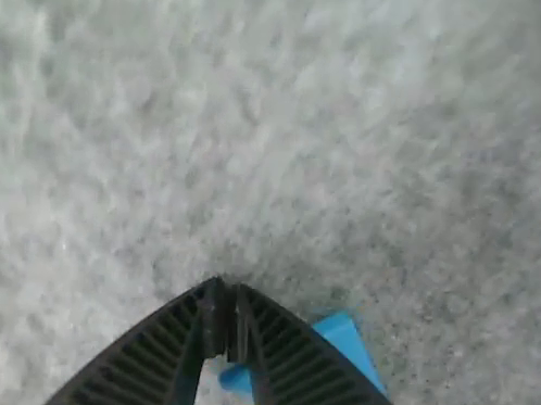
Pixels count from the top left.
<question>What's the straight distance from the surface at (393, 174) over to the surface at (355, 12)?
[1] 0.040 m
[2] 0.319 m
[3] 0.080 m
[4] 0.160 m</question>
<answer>1</answer>
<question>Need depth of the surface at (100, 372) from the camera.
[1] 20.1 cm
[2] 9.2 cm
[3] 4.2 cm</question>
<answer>2</answer>
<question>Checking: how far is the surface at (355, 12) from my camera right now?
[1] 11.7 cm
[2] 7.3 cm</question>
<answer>1</answer>
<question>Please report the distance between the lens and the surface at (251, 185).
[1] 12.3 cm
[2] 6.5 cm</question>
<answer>1</answer>
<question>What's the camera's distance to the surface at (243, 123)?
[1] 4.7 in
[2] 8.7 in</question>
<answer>1</answer>
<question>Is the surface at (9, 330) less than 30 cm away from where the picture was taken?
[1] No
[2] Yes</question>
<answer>2</answer>
